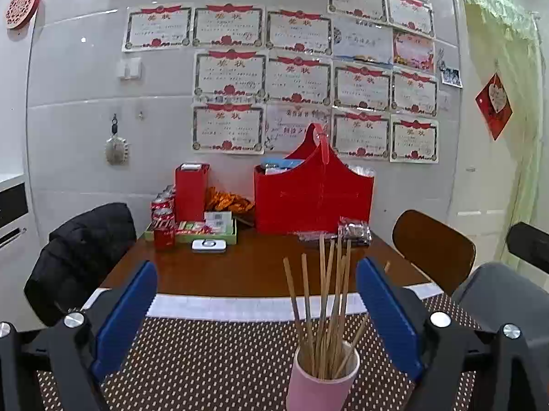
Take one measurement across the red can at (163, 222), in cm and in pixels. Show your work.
Physical size ≈ 12.2 cm
Opposite edges: (163, 207), (163, 249)
Apparent size = 249 - 207 = 42 px
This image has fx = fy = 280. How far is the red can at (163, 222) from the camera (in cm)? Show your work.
Distance from the camera = focal length × physical size / apparent size = 280 × 12.2 / 42 = 81.3 cm
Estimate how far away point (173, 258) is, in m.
0.74
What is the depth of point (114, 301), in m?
0.08
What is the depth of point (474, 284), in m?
0.55
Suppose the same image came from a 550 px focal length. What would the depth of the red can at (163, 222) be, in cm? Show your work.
Distance from the camera = focal length × physical size / apparent size = 550 × 12.2 / 42 = 159.8 cm
